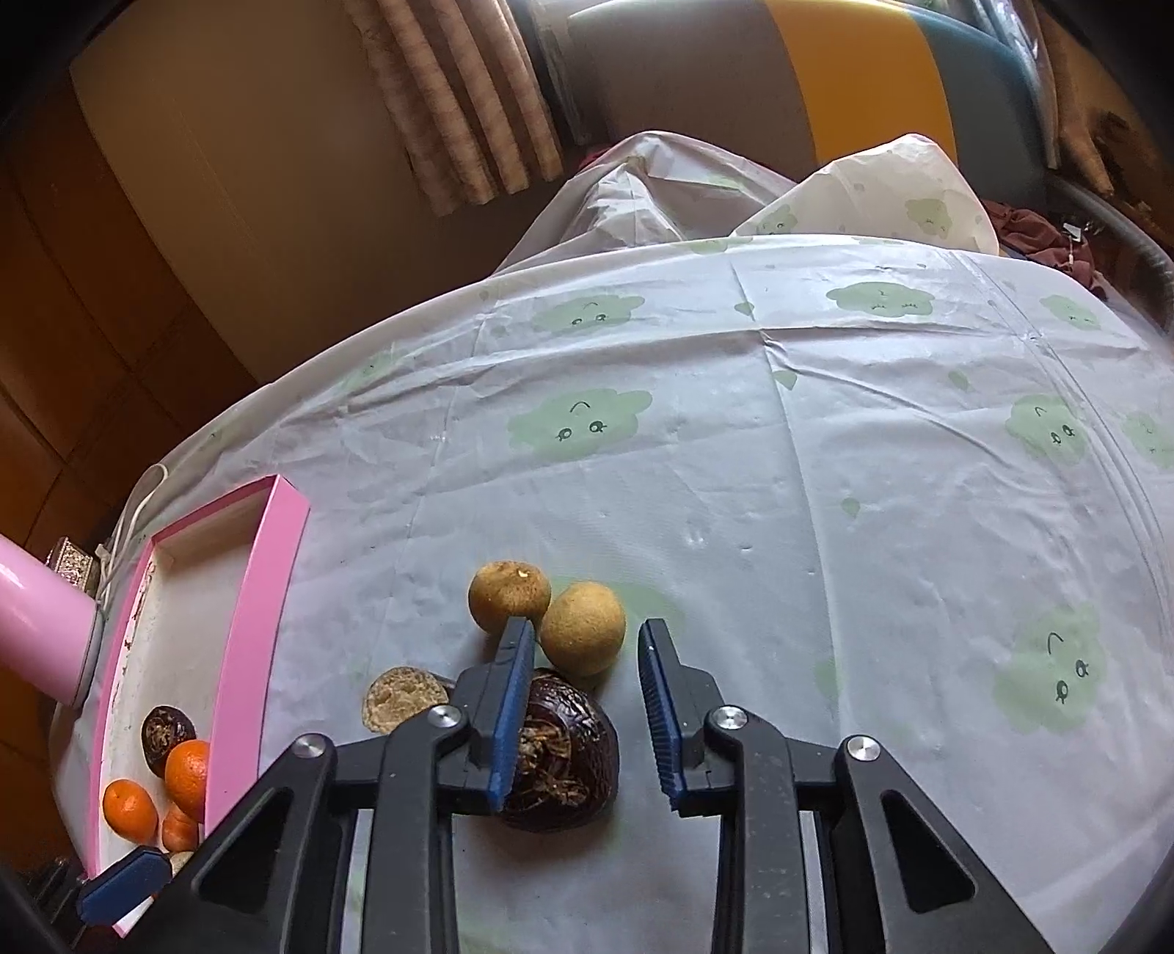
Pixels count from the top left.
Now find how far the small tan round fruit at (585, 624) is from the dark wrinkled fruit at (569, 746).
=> 3.4 centimeters
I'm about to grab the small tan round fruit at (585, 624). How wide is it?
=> 2.6 centimeters
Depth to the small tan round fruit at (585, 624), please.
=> 12.1 centimeters
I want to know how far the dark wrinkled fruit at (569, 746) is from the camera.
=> 10.2 centimeters
